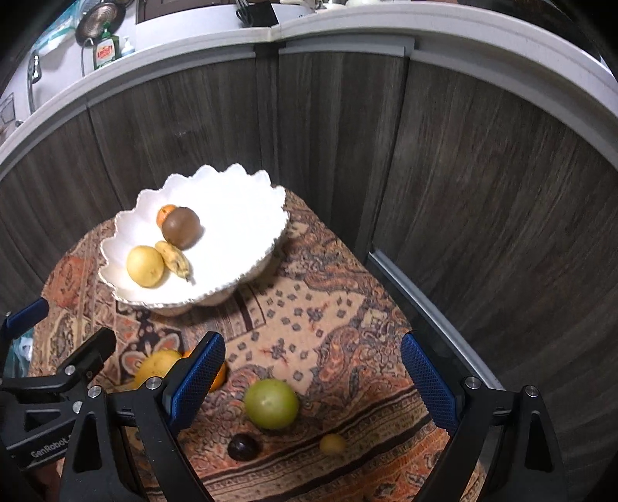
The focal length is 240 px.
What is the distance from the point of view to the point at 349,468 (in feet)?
0.510

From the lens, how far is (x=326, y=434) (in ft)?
0.592

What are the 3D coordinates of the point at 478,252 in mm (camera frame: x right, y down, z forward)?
(192, -15, 228)

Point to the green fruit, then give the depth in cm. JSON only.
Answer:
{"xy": [271, 404], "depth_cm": 16.6}

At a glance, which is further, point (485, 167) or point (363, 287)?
point (363, 287)

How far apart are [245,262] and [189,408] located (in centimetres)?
24.2

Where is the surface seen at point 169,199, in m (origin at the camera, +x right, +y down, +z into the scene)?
(-0.249, -0.114, 0.350)

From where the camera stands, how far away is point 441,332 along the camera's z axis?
1.055ft

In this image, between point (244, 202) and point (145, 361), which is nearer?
point (145, 361)

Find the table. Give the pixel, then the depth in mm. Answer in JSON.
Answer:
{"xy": [347, 309], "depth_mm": 271}

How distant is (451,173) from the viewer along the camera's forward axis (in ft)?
0.725

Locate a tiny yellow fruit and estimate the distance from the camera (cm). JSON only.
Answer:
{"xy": [331, 443], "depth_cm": 16.1}

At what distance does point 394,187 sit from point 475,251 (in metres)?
0.143

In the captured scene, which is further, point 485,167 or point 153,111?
point 153,111

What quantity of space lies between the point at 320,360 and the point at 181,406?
0.183m

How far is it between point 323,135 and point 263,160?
0.265 metres

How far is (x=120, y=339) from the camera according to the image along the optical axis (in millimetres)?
225

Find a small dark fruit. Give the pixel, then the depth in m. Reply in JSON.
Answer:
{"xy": [243, 446], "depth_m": 0.153}

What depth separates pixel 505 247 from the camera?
19.2 cm

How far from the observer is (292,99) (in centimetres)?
41.4

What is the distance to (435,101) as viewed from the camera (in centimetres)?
18.9
